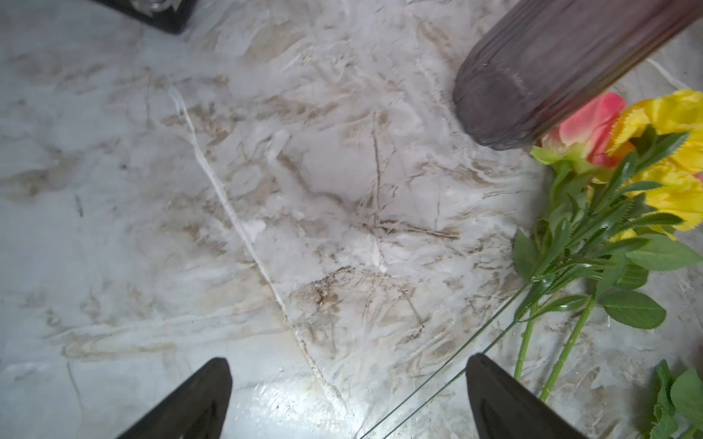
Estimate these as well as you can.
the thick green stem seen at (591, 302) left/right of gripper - right
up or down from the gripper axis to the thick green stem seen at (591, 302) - down
